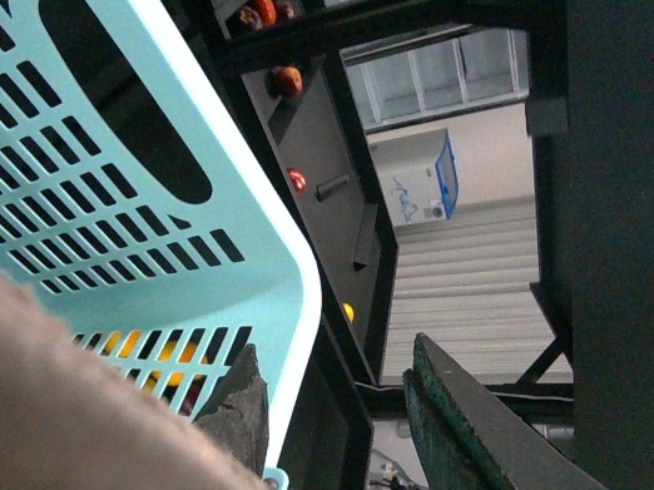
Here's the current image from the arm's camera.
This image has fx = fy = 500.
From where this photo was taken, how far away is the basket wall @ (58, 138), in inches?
9.8 inches
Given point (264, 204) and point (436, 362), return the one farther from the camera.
point (264, 204)
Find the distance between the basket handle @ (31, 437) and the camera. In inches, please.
2.9 inches
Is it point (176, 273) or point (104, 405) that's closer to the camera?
point (104, 405)
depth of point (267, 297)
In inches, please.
10.6 inches
